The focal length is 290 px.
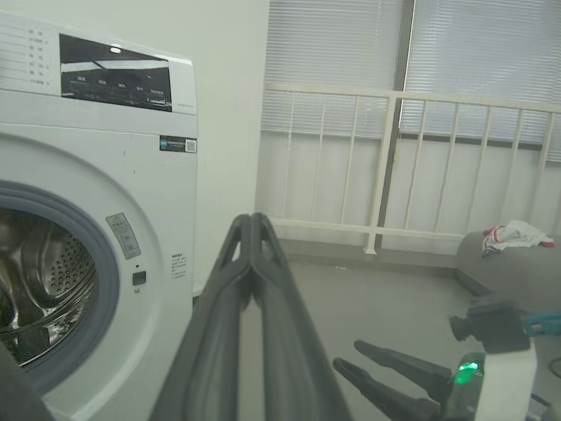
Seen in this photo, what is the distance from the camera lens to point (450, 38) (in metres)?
1.48

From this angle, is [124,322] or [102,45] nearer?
[102,45]

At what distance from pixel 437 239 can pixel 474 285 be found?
448 mm

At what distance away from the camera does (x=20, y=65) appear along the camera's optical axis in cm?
31.4

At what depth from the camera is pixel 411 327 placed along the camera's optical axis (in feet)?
4.06

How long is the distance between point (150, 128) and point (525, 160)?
193.5 centimetres

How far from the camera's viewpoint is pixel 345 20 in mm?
1487

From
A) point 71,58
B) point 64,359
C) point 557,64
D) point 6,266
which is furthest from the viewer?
point 557,64

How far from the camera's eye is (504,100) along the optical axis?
152.0 centimetres

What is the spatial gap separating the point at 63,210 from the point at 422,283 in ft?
5.61

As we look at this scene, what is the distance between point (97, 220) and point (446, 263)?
1.82 meters

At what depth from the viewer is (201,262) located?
1.21m

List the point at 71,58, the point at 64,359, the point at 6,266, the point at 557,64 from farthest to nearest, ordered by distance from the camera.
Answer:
the point at 557,64 > the point at 6,266 > the point at 64,359 > the point at 71,58

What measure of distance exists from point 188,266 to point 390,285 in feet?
4.43

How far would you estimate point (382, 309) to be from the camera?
1.36 m

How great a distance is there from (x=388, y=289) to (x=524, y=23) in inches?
60.61

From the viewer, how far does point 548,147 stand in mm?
1553

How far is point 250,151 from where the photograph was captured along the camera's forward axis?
1.30 metres

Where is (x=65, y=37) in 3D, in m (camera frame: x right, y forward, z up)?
(-0.283, 0.345, 0.228)

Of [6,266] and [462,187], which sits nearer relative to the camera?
[6,266]

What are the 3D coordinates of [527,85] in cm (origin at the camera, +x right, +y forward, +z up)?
(130.2, 150.5, 65.8)

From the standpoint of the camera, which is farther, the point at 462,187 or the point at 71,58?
the point at 462,187

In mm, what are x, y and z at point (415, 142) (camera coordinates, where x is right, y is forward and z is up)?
(758, 1643, 385)
